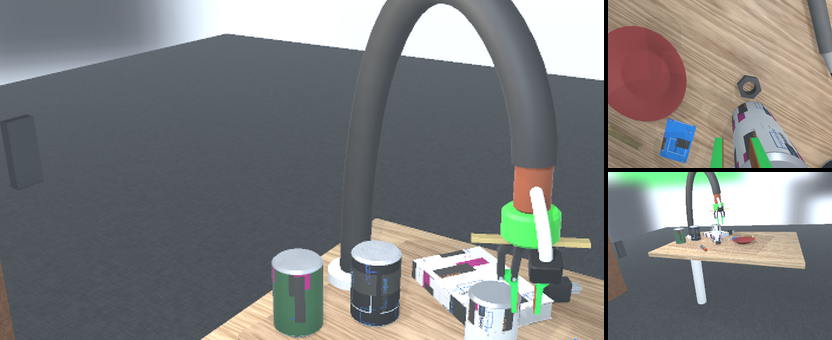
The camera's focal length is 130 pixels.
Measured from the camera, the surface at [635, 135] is twenty-five centimetres away.
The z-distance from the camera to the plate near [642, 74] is twenty-two centimetres.
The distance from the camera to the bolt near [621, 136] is twenty-four centimetres.
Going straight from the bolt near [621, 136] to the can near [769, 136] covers twenty-six centimetres.
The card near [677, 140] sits twenty-five centimetres from the camera.
